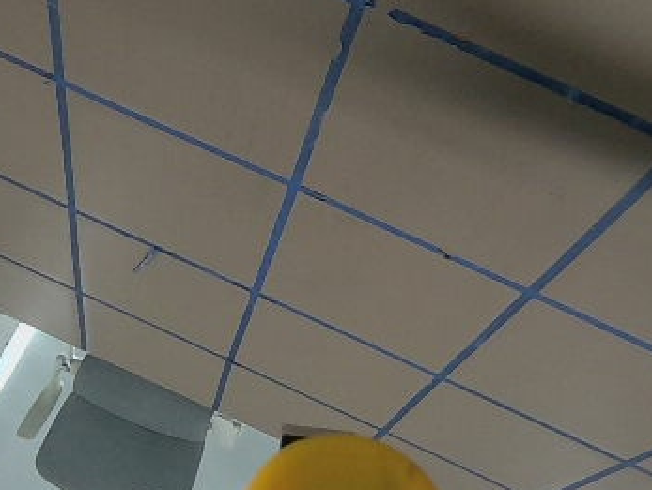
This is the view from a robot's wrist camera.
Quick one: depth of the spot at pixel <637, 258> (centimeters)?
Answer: 72.5
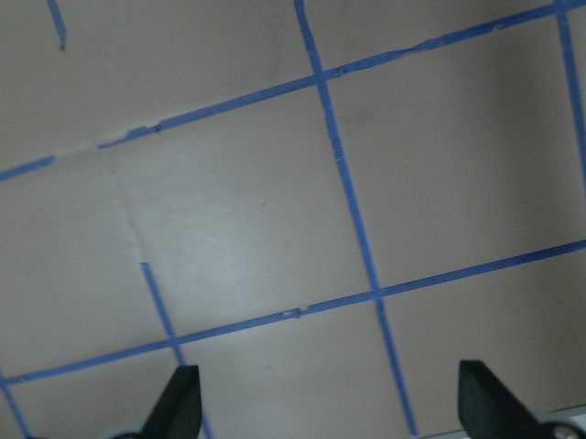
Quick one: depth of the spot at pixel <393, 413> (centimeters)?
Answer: 50.8
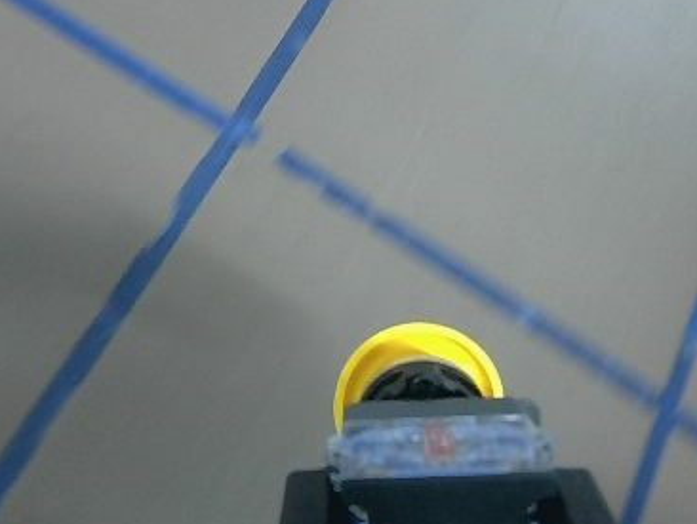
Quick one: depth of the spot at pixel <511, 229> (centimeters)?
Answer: 46.8
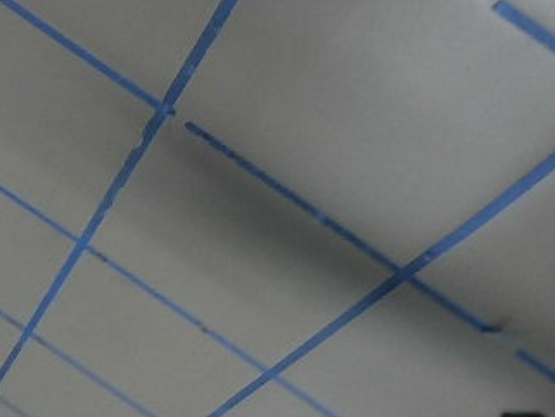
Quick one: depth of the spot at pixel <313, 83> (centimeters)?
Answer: 57.6
